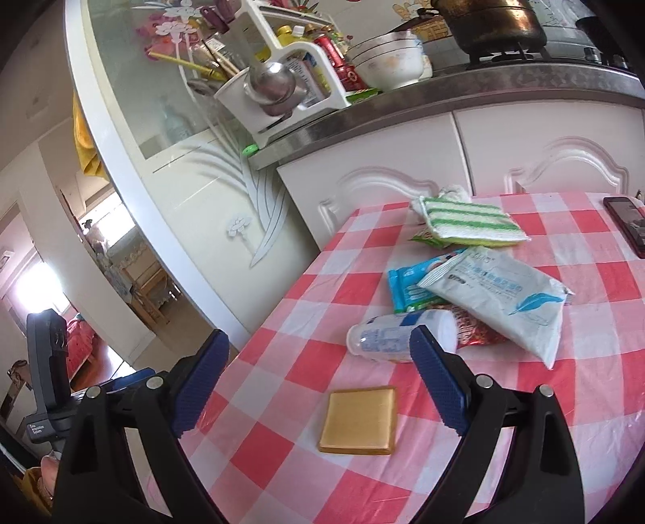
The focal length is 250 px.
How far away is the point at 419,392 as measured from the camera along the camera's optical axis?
17.0 cm

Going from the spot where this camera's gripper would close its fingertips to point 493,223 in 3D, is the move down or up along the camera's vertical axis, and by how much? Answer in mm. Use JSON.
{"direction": "up", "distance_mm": 81}

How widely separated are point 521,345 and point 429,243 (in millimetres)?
184

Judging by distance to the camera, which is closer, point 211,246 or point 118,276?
point 211,246

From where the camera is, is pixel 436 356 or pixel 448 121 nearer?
pixel 436 356

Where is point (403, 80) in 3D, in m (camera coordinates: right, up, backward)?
(0.140, 0.304, -0.311)

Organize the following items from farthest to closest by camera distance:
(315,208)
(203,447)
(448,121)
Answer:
(315,208)
(448,121)
(203,447)

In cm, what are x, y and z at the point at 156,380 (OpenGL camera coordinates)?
(-5.9, -4.3, -6.7)

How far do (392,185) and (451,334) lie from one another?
347mm

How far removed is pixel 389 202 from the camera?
0.465 m

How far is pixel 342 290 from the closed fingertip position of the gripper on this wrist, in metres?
0.199

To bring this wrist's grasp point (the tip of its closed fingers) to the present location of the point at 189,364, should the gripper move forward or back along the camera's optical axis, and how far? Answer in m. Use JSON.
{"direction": "back", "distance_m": 0.049}

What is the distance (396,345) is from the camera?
0.563ft

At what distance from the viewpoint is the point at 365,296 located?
0.297 m

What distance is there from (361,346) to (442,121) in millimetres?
354

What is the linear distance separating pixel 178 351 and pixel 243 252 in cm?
145.7

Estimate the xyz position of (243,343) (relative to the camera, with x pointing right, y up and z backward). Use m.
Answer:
(-0.179, -0.190, -0.544)

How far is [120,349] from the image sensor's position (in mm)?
1635

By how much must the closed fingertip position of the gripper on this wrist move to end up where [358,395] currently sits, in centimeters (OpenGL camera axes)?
(3.3, -7.6, -5.7)

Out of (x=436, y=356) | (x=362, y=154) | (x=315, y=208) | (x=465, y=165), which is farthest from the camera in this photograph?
(x=315, y=208)

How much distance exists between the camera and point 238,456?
0.181 meters

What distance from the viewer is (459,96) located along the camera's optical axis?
0.827 feet

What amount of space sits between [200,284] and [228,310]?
0.091 meters

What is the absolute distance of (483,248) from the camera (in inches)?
8.90

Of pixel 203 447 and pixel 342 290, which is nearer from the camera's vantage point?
pixel 203 447

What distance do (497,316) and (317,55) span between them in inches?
18.03

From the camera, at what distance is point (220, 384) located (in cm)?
27.9
